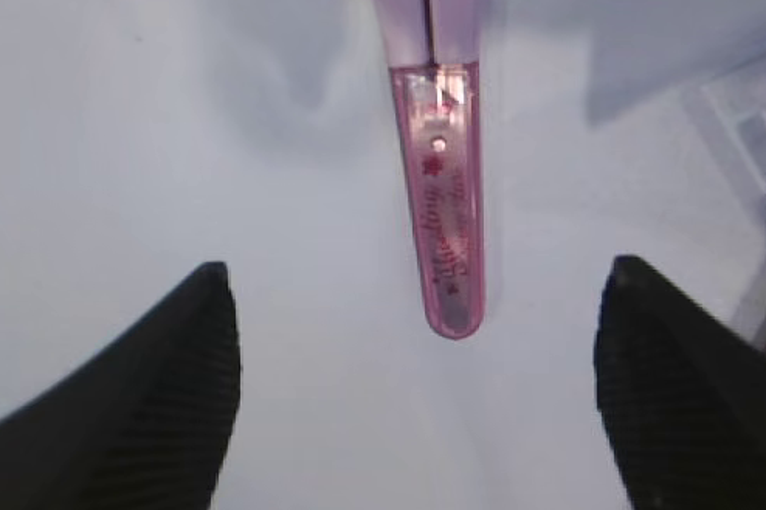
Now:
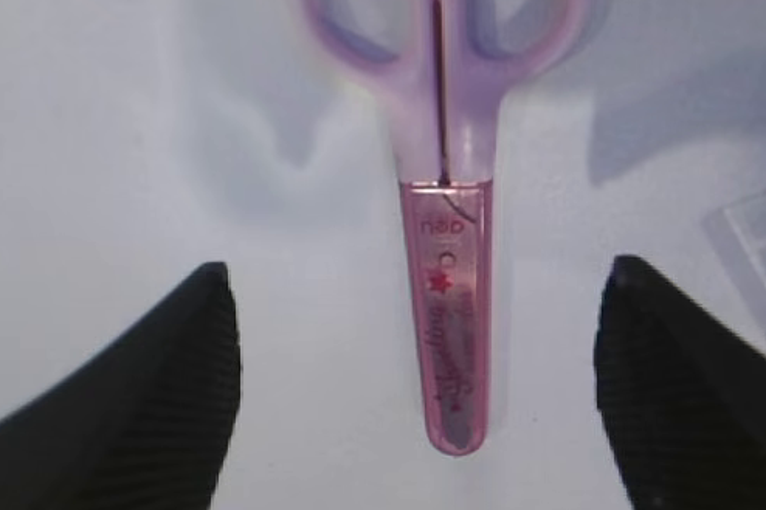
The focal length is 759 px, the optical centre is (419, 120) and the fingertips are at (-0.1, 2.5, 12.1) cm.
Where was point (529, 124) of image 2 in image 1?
[512, 15]
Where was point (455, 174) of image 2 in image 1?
[441, 57]
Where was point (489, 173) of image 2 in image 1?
[474, 54]
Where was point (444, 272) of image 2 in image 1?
[436, 155]
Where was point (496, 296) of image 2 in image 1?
[488, 178]
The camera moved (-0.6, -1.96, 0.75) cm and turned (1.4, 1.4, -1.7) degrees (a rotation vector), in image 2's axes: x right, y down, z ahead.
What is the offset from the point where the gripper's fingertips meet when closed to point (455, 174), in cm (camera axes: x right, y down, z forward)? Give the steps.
In image 1: (441, 57)
Lens distortion: small
Without the rotation = (441, 57) rotated by (-1.4, -1.4, 1.7) degrees = (424, 76)
Disparity in y = 76 - 174 = -98 px
Pixels from centre = 76 - 120 = -44 px
Depth = (focal length * move down - pixels from centre * move ahead) / disparity = (759 * (-1.96) - (-44) * 0.75) / (-98) = (-1487.64 - (-33)) / (-98) = -1454.64 / (-98) = 14.8 cm
Right of the camera = (x - centre x) * depth / focal length = (455 - 419) * 14.8 / 759 = 0.7 cm
Down from the camera = (y - centre y) * depth / focal length = (174 - 120) * 14.8 / 759 = 1.1 cm
From the fingertips = (right, down, depth) - fingertips = (0.7, 1.1, 14.8) - (-0.1, 2.5, 12.1) = (0.8, -1.4, 2.7) cm
If I closed now, would that point be between the fingertips? no
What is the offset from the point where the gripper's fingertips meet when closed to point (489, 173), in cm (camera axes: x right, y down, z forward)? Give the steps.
In image 1: (474, 54)
Lens distortion: small
Without the rotation = (474, 54) rotated by (-1.4, -1.4, 1.7) degrees = (457, 74)
Disparity in y = 74 - 173 = -99 px
Pixels from centre = 74 - 120 = -46 px
Depth = (focal length * move down - pixels from centre * move ahead) / disparity = (759 * (-1.96) - (-46) * 0.75) / (-99) = (-1487.64 - (-34.5)) / (-99) = -1453.14 / (-99) = 14.7 cm
Right of the camera = (x - centre x) * depth / focal length = (489 - 419) * 14.7 / 759 = 1.4 cm
Down from the camera = (y - centre y) * depth / focal length = (173 - 120) * 14.7 / 759 = 1.0 cm
From the fingertips = (right, down, depth) - fingertips = (1.4, 1.0, 14.7) - (-0.1, 2.5, 12.1) = (1.5, -1.5, 2.6) cm
If I closed now, would that point be between the fingertips? no
